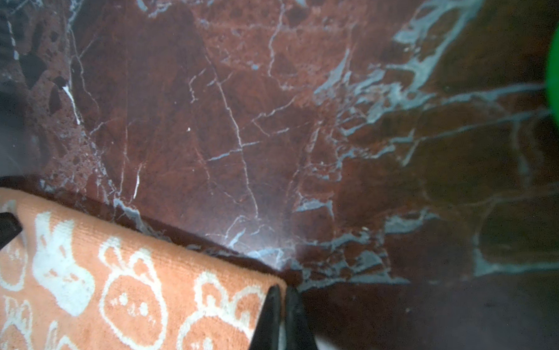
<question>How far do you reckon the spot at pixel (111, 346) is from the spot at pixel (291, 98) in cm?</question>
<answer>Approx. 17.5 cm</answer>
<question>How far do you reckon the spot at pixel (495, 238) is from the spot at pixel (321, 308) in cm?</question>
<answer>Approx. 6.9 cm</answer>
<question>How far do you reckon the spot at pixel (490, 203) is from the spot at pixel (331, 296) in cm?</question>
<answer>Approx. 6.7 cm</answer>
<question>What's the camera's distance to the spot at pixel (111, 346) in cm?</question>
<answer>Approx. 13.1 cm</answer>
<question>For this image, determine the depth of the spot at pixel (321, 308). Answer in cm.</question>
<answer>Approx. 9.3 cm</answer>
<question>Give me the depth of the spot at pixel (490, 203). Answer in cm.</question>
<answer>Approx. 7.2 cm</answer>
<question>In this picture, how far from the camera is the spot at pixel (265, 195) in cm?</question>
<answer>Approx. 9.8 cm</answer>
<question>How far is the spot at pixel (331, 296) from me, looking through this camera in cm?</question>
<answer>Approx. 9.1 cm</answer>
